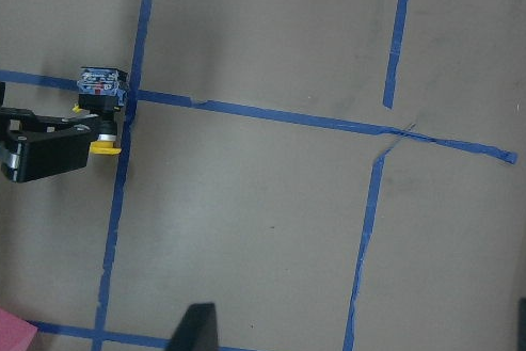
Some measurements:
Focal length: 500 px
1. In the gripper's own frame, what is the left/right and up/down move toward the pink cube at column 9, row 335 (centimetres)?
Move 30.3cm left and 15.4cm down.
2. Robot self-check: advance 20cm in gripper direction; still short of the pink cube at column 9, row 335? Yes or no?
yes
